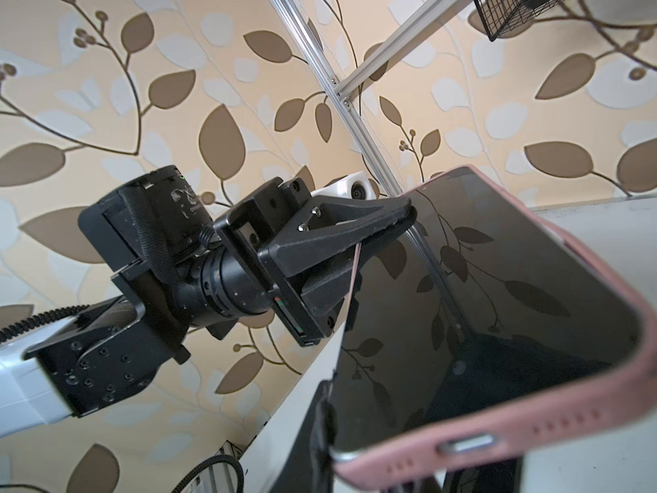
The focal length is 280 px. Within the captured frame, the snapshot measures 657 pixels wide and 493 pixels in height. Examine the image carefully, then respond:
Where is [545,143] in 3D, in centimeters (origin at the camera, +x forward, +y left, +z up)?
(47.7, -40.9, 18.3)

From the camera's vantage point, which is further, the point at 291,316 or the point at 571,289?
the point at 291,316

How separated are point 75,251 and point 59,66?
29.7 centimetres

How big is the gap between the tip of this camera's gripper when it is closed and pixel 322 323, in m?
0.097

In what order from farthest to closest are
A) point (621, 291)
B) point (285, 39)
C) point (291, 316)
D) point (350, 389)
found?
point (285, 39), point (291, 316), point (350, 389), point (621, 291)

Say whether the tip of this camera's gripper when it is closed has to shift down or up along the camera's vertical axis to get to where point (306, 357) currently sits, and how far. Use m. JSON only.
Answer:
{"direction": "down", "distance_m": 0.219}

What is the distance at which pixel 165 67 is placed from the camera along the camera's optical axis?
0.592 m

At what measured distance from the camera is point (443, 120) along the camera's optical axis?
59.6 centimetres

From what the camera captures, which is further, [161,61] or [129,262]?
[161,61]

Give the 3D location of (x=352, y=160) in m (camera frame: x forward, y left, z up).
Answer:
(0.806, -0.075, 0.239)

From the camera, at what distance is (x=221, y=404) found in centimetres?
63.8

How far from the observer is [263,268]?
0.608 ft

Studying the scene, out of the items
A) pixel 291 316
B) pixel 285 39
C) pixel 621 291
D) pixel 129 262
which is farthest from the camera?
pixel 285 39

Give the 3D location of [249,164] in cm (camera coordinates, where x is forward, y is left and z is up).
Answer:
(66.8, 18.2, 18.1)

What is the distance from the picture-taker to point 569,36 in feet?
1.210

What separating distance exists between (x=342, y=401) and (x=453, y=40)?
2.014ft

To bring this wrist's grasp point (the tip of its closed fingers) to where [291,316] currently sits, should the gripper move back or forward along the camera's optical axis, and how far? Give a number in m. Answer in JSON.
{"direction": "forward", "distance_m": 0.095}

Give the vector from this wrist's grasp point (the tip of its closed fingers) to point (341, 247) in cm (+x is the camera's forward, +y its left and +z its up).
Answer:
(6.8, 0.1, 4.8)

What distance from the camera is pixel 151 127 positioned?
58.0cm

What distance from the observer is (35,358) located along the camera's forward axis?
204mm

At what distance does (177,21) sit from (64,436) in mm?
754

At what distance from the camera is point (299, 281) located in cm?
18.0

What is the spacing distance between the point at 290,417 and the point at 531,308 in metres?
0.597

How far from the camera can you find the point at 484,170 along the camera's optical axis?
0.599 meters

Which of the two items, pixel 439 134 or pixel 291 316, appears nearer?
pixel 291 316

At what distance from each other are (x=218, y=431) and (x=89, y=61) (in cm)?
71.9

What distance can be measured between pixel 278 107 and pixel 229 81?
0.117m
